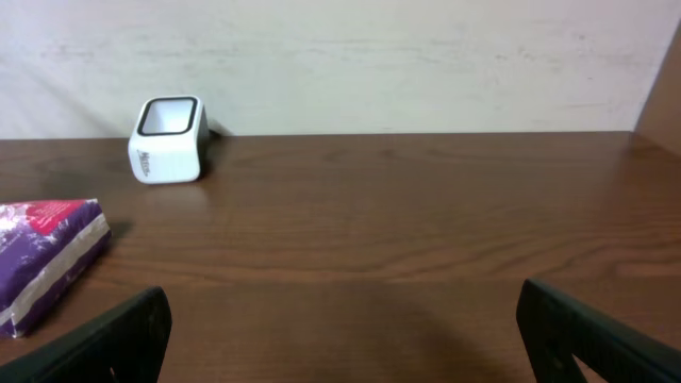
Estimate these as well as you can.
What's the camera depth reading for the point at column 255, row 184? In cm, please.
About 47.0 cm
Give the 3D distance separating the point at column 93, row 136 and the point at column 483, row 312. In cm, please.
About 67.6 cm
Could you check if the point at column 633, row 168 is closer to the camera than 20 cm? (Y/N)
N
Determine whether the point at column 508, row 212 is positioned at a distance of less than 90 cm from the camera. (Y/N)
Y
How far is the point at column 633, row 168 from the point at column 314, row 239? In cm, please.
About 47.8 cm
